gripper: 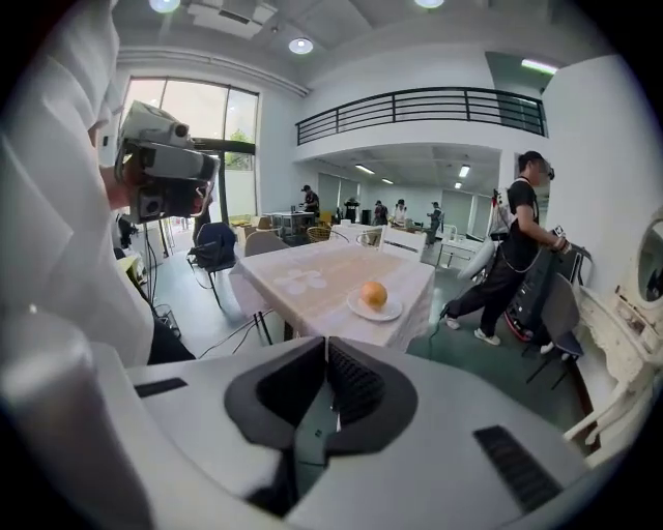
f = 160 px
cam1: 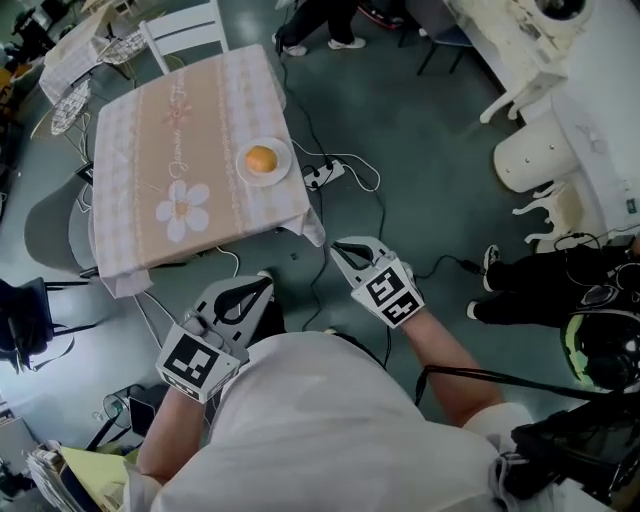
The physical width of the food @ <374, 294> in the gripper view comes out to 7.5 centimeters.
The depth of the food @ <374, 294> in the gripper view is 37.9 centimeters.
